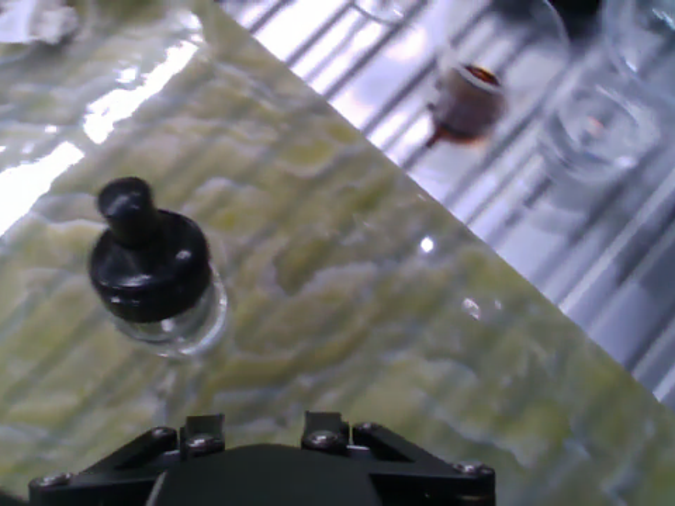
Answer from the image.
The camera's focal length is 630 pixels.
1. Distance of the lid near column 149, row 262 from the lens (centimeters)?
31.9 cm
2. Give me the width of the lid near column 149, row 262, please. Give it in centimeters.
5.9 cm
